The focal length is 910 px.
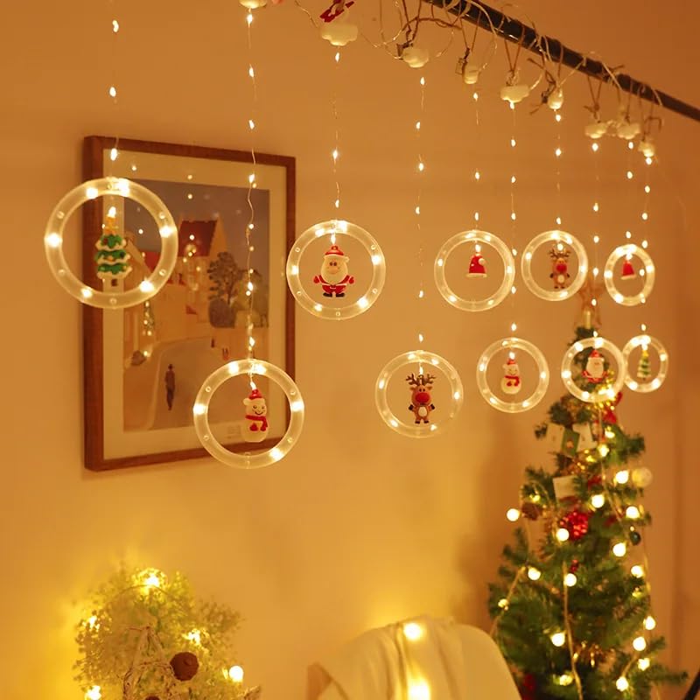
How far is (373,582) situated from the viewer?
9.52 ft

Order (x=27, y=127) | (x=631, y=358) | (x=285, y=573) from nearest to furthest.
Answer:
(x=27, y=127), (x=285, y=573), (x=631, y=358)

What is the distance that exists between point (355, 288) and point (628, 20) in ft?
6.25

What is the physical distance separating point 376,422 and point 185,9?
4.36 feet

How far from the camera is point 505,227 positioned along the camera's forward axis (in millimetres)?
3229

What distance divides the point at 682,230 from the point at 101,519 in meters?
2.90

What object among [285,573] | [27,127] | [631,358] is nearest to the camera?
[27,127]

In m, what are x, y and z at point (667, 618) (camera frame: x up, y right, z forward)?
(-1.19, 1.40, 4.04)

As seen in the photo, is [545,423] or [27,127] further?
[545,423]

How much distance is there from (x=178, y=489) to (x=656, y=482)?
7.75 ft

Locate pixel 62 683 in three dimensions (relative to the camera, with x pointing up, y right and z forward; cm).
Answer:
(-82, -70, 223)

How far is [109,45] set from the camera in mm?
2238

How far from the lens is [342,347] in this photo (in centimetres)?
279

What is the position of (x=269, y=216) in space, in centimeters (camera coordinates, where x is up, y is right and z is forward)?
(37, -23, 255)

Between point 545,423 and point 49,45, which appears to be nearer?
point 49,45

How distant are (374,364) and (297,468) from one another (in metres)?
0.43

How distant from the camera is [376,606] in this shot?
2.91 meters

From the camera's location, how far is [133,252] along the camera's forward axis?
2.24 m

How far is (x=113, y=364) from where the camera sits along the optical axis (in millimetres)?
2266

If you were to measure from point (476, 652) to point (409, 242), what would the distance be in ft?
4.24

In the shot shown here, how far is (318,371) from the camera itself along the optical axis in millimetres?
2729

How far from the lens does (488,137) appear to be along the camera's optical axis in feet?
10.4

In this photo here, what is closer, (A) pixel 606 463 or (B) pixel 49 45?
(B) pixel 49 45
